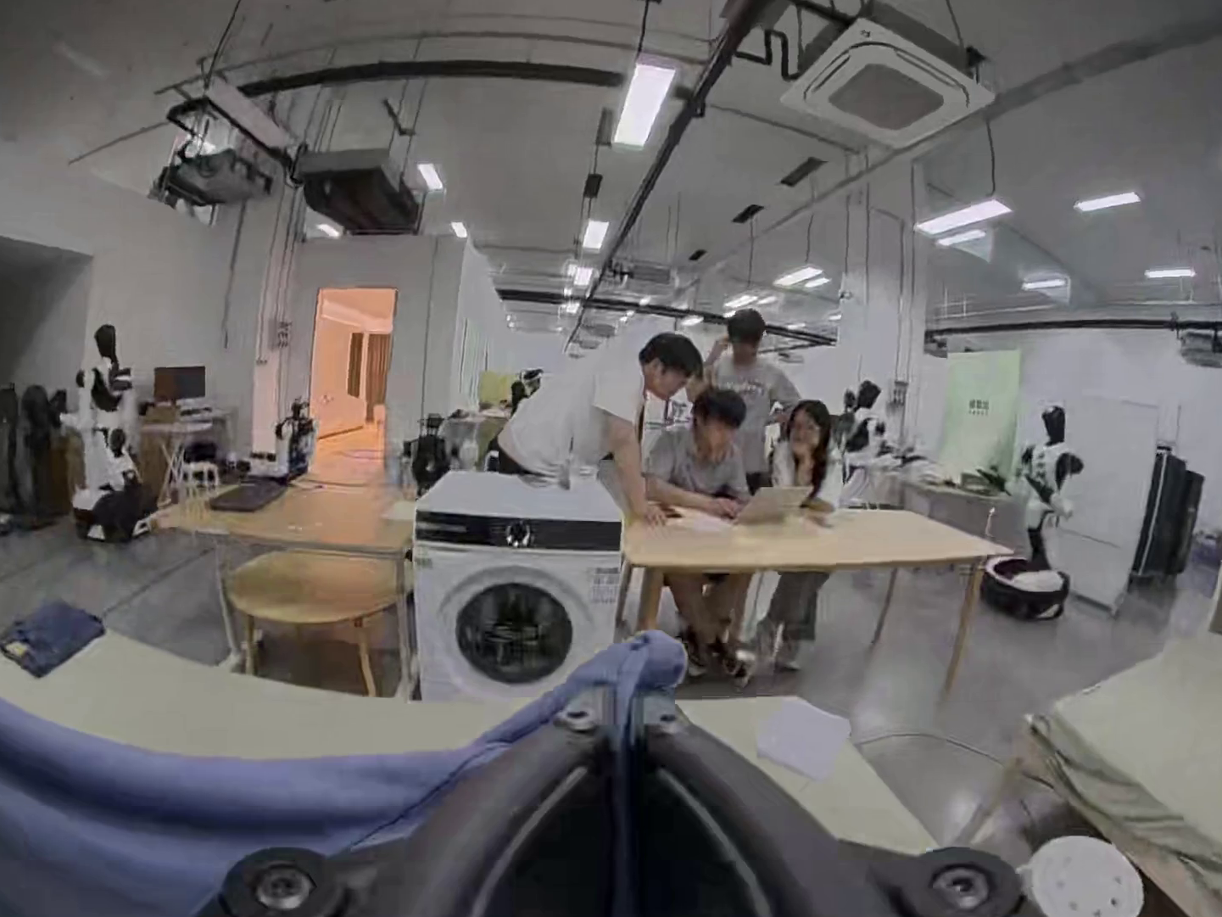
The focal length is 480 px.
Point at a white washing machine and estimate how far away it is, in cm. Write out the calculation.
Position in the image: (516, 559)
Edge pixels: (415, 585), (618, 585)
Size in pixels = 618 - 415 = 203 px
Actual size ~ 57.5 cm
Depth = focal length * actual size / size in pixels = 480 * 57.5 / 203 = 136.0 cm
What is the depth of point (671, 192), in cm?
780.1
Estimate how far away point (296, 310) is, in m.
5.13
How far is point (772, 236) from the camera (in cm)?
747.7
